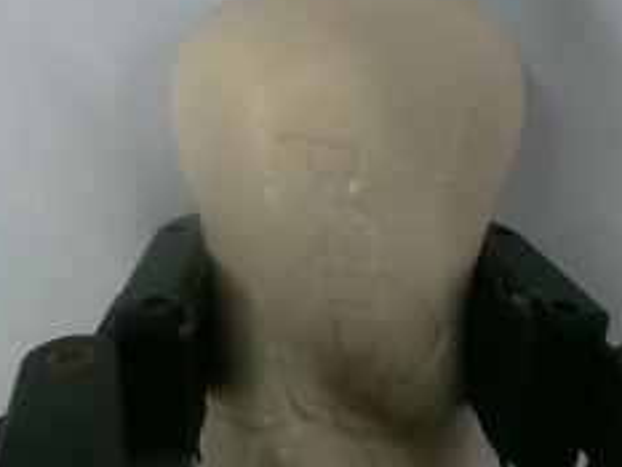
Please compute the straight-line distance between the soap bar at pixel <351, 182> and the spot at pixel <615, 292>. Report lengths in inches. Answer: 3.2
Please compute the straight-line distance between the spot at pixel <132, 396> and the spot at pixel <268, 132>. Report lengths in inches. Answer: 1.4
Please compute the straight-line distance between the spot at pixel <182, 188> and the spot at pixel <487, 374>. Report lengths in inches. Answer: 2.4
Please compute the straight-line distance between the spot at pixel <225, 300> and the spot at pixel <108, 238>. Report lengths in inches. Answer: 1.8
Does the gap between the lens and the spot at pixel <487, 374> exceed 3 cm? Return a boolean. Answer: True
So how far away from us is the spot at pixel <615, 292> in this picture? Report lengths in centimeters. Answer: 12.0
